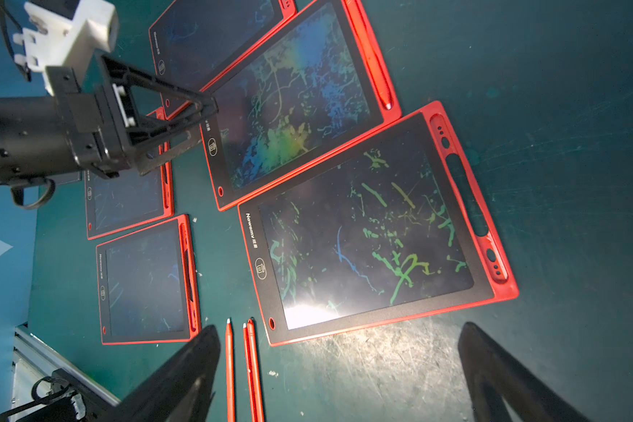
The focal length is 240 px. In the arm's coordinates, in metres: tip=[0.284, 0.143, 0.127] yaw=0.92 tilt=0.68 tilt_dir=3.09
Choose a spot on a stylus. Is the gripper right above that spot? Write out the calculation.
Stylus: pixel (250, 323)
Where the gripper would land: (393, 281)
Gap right in the picture ≈ -0.153 m
Gap up in the picture ≈ -0.056 m
Picture right, in the arm's axes = (cos(yaw), sin(yaw)) = (cos(0.92), sin(0.92)) = (0.606, 0.796)
Picture up, in the arm's axes = (-sin(yaw), cos(yaw)) = (-0.796, 0.606)
Move = gap right × picture right + gap up × picture up = -0.153 × (0.606, 0.796) + (-0.056) × (-0.796, 0.606) = (-0.048, -0.156) m
Goal = tip + move = (0.284, 0.143) + (-0.048, -0.156) = (0.236, -0.013) m
Length of the move = √((-0.048)² + (-0.156)²) = 0.163 m
Lined up (within 0.02 m)? 0.163 ≥ 0.02, so no
